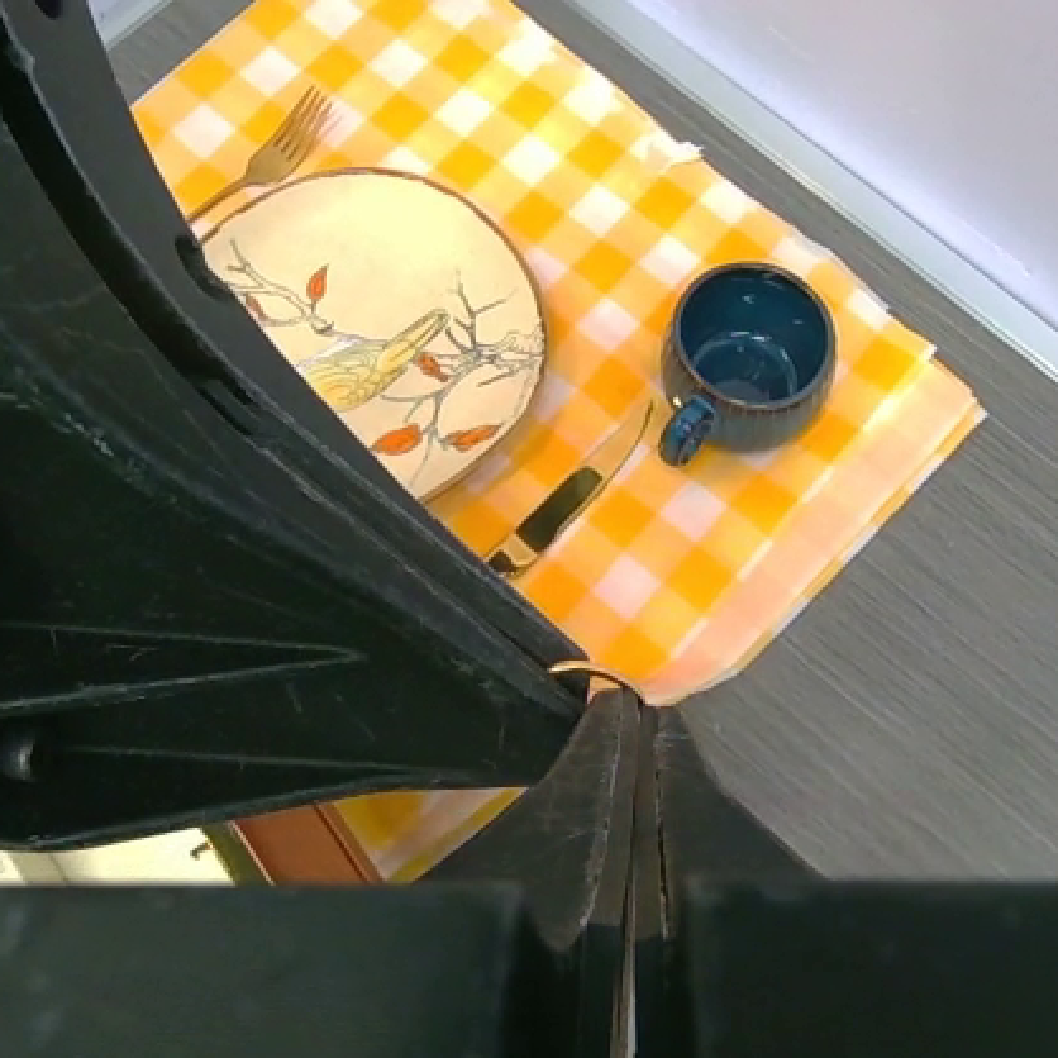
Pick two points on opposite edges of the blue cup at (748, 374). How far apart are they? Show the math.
Physical size ~ 9.0 cm
Opposite edges: (744, 450), (754, 263)
Size in pixels = sqrt((754 - 744)**2 + (450 - 263)**2) = 187 px
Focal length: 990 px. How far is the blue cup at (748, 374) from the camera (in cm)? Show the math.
Distance = focal length * physical size / size in pixels = 990 * 9.0 / 187 = 47.6 cm
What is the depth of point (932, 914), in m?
0.03
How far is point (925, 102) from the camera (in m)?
0.50
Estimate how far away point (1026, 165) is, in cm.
48.9
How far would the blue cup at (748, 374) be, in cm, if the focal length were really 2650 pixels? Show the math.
Distance = focal length * physical size / size in pixels = 2650 * 9.0 / 187 = 127.5 cm
